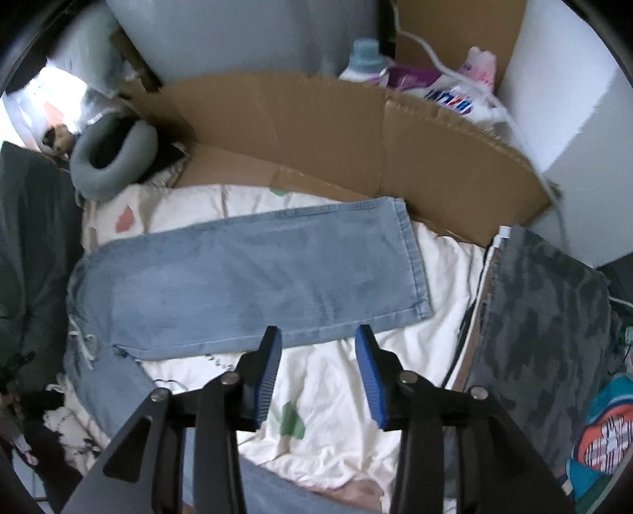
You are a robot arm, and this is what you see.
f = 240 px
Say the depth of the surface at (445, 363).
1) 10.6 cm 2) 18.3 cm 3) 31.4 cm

3)

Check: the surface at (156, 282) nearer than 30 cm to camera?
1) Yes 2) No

2)

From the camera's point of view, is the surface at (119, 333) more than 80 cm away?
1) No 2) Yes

1)

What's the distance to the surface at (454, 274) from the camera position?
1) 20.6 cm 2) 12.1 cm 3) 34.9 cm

3)

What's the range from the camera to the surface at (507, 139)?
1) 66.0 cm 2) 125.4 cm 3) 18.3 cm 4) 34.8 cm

3)

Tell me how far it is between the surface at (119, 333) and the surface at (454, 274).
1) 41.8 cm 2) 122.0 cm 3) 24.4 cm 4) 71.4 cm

4)

